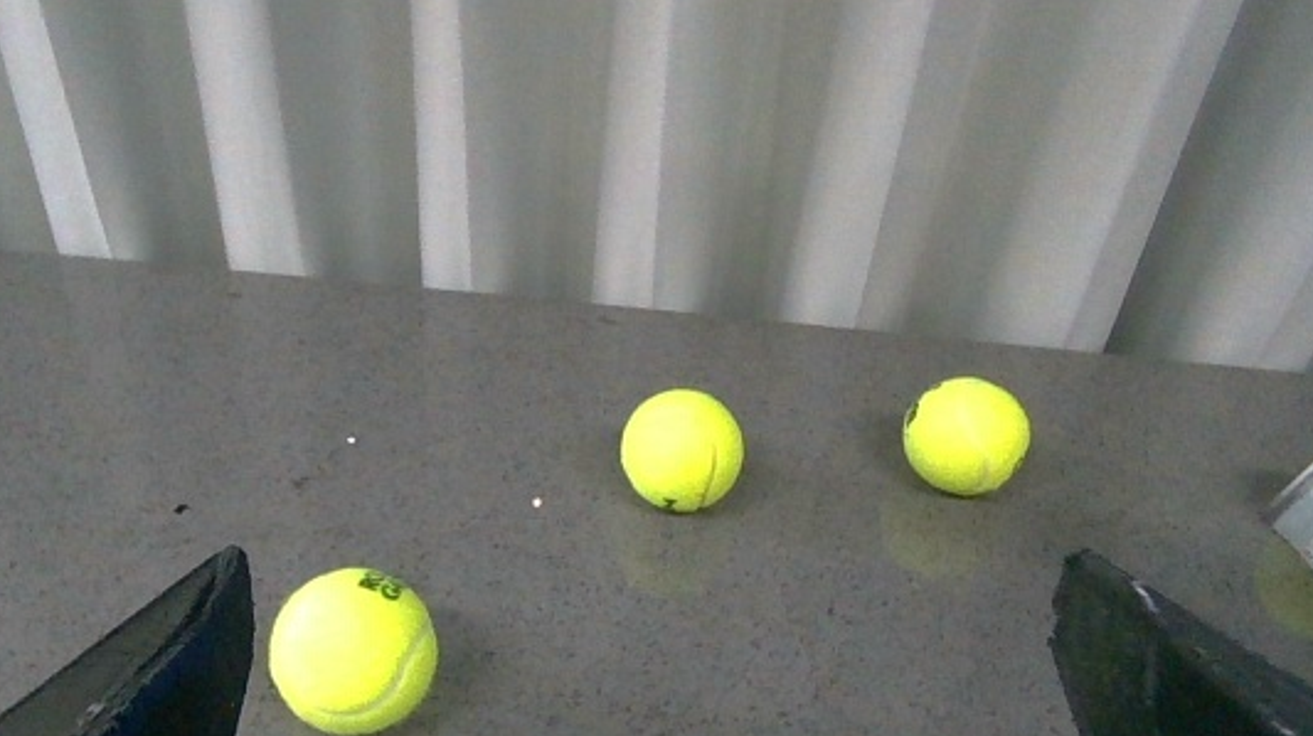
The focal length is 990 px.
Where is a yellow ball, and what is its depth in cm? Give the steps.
Pixel: (351, 656)
Edge pixels: (316, 578), (390, 725)
Span in pixels = √((390 - 316)² + (725 - 578)²) = 165 px
Physical span ≈ 6.4 cm
Distance from the camera = focal length × physical span / span in pixels = 990 × 6.4 / 165 = 38.4 cm
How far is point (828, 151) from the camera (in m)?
0.672
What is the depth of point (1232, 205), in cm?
67.9
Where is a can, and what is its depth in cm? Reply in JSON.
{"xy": [1304, 513], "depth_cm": 52.2}
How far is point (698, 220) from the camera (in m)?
0.712
